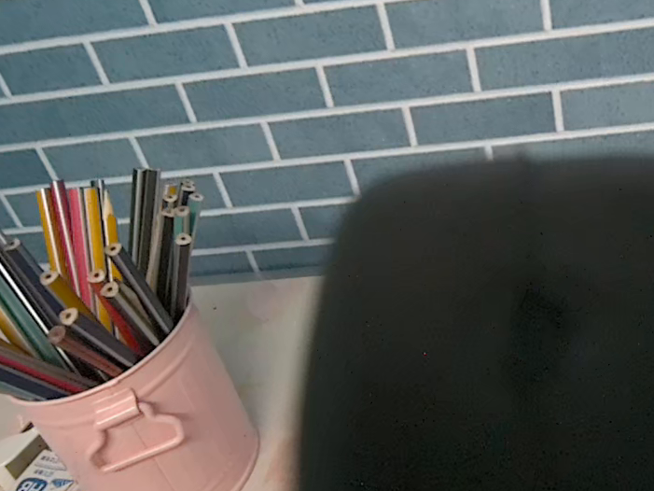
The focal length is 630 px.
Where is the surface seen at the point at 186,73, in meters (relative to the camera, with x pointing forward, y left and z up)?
(0.572, 0.110, 0.136)

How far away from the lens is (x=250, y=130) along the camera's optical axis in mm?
585

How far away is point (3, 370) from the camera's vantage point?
0.37m

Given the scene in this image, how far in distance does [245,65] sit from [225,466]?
285mm

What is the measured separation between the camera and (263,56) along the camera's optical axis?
0.54 metres

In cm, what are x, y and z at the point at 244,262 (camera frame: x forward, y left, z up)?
(67.8, 7.1, -1.3)

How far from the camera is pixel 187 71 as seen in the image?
572 millimetres

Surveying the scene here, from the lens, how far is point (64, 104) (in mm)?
631

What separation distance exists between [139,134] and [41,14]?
0.373 ft

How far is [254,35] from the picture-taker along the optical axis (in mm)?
531

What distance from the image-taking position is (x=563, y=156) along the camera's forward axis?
49.9 cm

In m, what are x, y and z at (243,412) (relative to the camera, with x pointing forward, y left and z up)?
(0.462, 0.046, -0.099)

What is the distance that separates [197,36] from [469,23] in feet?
0.74

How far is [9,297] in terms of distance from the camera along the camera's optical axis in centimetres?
42.5

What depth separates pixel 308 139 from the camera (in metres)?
0.57
